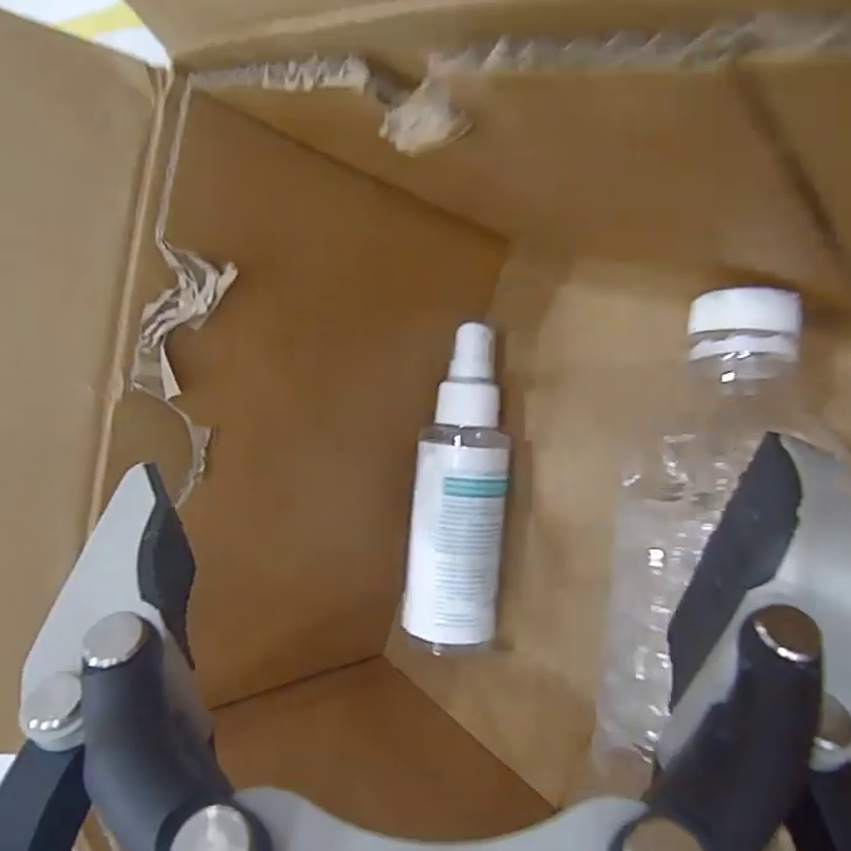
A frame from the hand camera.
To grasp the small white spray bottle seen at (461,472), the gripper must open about 38mm.
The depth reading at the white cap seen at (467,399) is 248mm.
